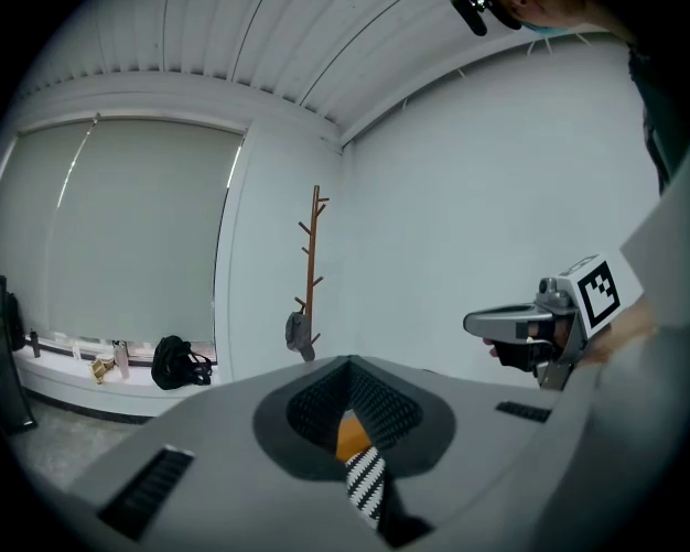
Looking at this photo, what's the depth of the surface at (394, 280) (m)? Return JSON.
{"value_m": 0.997}
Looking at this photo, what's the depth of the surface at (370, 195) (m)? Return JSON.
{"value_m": 1.140}
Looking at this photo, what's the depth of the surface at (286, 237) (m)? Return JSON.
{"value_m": 1.094}
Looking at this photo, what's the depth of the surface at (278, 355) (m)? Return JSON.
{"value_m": 1.071}
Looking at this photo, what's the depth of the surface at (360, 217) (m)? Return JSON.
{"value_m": 1.214}
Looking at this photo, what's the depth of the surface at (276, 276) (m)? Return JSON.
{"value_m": 1.066}
